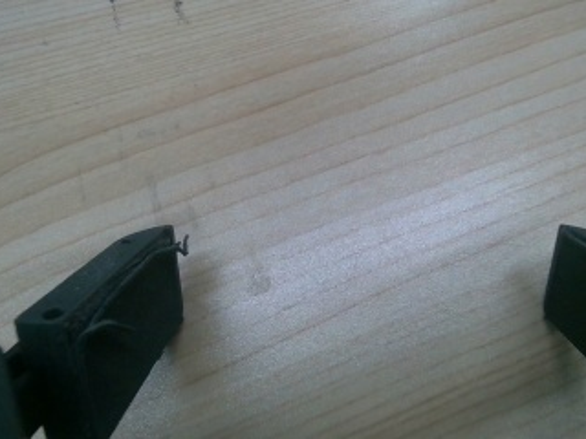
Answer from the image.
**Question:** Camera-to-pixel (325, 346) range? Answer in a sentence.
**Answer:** The distance between the camera and pixel (325, 346) comes out to 0.099 m.

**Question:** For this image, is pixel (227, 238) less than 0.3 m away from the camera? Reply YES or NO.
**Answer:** YES

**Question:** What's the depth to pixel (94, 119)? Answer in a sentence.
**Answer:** The z-distance from the camera to pixel (94, 119) is 0.125 m.

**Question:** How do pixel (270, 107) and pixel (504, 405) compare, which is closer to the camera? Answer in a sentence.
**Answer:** Of pixel (270, 107) and pixel (504, 405), the lower depth value goes to pixel (504, 405).

